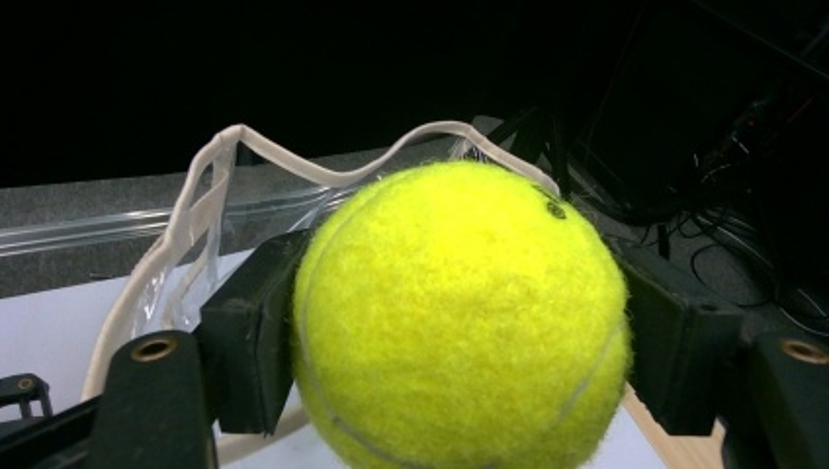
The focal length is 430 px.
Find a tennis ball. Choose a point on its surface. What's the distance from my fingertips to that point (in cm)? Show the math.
Where the fingertips would meet: at (447, 258), depth ≈ 11.2 cm
Tennis ball: at (462, 339), depth ≈ 6.4 cm
Forward = object depth - fingertip depth = 6.4 - 11.2 = -4.8 cm
Right of the fingertips ≈ -0.1 cm
Down from the fingertips ≈ 0.9 cm
Straight-line distance = √(forward² + right² + down²) = √((-4.8)² + (-0.1)² + 0.9²) = 4.9 cm
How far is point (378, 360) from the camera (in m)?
0.066
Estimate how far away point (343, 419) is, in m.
0.070
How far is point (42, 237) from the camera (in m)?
1.130
